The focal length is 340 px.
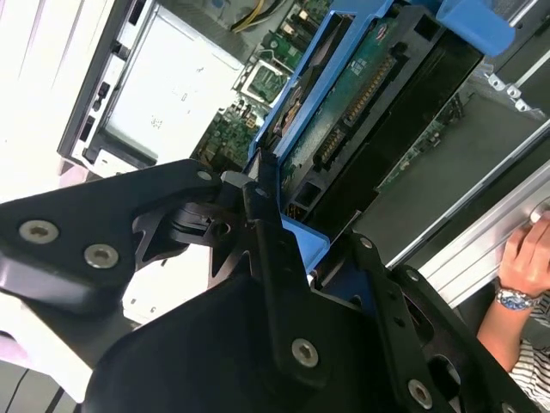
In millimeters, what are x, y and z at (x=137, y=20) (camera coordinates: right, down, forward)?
(-102, -137, 252)

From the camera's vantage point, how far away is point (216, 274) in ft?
0.354

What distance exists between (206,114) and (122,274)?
247 mm

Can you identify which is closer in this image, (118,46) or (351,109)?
(351,109)

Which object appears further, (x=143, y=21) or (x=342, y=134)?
(x=143, y=21)

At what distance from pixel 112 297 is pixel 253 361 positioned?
0.031m

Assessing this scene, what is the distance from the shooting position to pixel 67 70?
16.99 inches

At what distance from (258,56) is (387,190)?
25.9 centimetres

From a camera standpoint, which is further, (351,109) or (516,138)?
(516,138)

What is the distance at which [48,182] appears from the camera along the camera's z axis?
516mm

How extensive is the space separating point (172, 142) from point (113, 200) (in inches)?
9.40

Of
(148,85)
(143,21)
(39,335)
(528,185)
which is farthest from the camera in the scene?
(528,185)

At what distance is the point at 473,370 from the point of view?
93 millimetres

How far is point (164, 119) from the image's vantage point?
300 millimetres

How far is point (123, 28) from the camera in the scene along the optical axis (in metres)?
0.254

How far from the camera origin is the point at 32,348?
0.067m

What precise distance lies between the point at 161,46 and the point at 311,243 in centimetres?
22.4

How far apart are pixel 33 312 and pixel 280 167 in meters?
0.112

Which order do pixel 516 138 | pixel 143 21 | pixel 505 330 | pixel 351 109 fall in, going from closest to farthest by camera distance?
pixel 351 109
pixel 143 21
pixel 516 138
pixel 505 330

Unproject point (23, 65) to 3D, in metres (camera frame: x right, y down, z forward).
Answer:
(-0.320, -0.176, 0.430)

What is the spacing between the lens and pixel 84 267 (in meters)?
0.066

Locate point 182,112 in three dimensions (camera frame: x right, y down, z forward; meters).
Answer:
(-0.080, -0.080, 0.296)

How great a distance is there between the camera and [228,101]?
0.431m
